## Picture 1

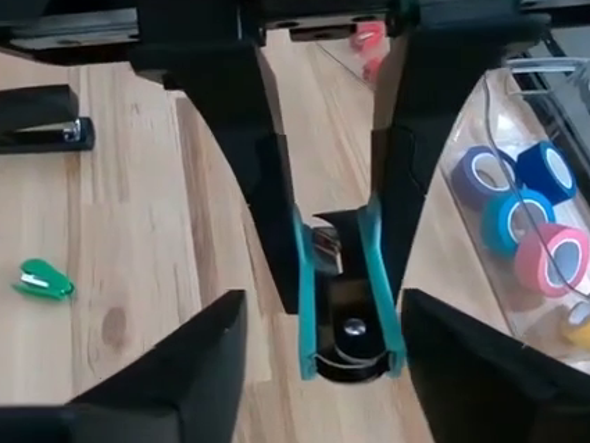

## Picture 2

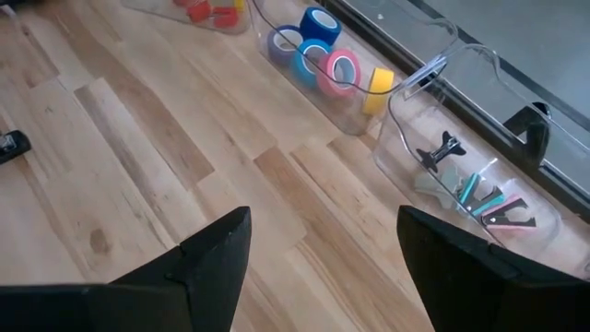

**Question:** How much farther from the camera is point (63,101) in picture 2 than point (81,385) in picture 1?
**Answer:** 109 millimeters

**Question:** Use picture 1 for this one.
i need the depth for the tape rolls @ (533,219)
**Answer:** 400 millimeters

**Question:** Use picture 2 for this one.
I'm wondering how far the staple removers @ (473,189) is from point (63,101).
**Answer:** 569 millimeters

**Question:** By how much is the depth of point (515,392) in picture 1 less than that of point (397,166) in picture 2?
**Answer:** 340 millimeters

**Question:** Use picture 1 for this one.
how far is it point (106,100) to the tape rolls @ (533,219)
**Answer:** 410 millimeters

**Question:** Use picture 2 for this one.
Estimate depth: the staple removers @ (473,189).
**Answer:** 378 millimeters

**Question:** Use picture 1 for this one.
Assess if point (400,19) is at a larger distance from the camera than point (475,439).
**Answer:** Yes

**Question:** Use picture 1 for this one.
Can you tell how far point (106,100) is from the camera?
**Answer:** 434 millimeters

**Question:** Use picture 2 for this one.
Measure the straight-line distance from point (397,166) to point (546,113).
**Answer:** 218 millimeters

